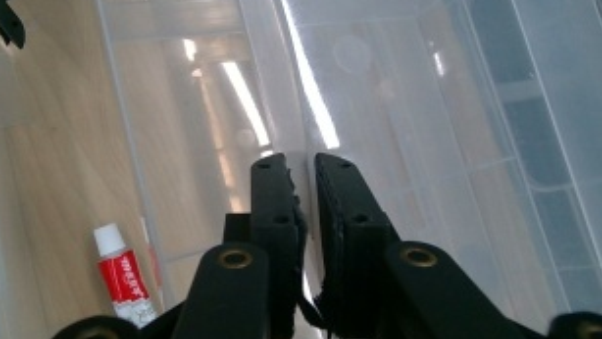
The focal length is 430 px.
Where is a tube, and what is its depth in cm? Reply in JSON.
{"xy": [124, 277], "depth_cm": 23.7}
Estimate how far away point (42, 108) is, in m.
0.26
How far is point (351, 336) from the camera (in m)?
0.08
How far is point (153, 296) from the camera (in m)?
0.26
